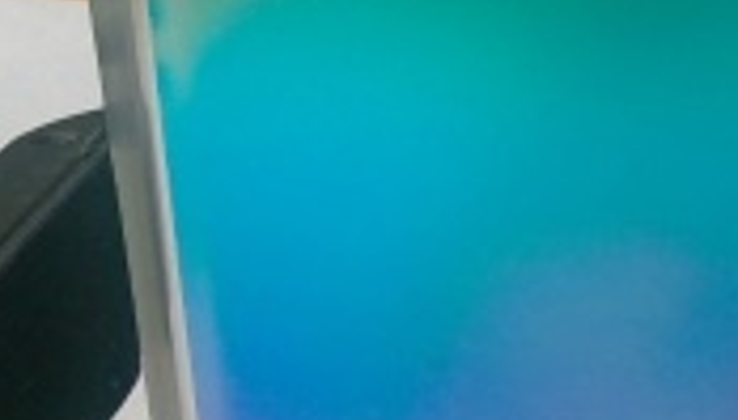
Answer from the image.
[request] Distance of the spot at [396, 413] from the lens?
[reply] It's roughly 8.2 cm from the lens.
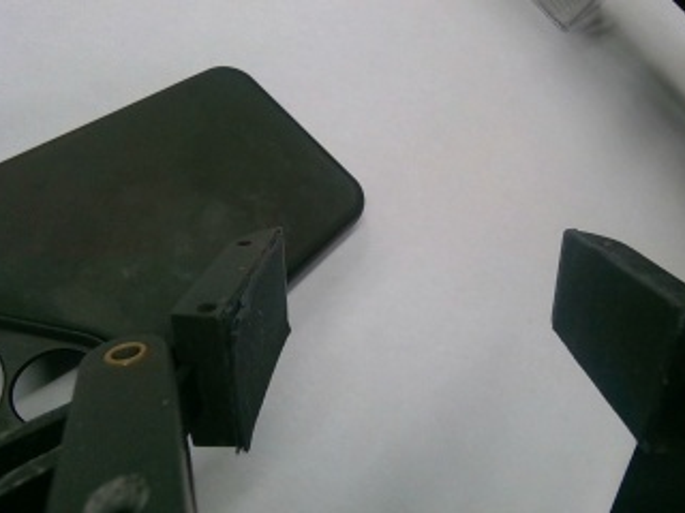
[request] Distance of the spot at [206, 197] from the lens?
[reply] It's roughly 15.0 cm from the lens.
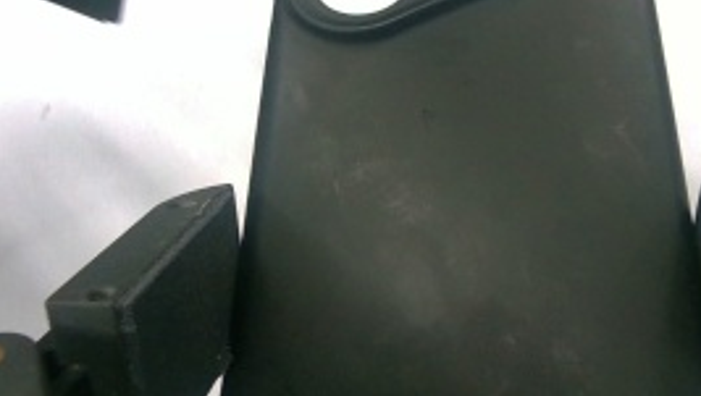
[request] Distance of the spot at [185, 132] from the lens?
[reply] It's roughly 26.1 cm from the lens.
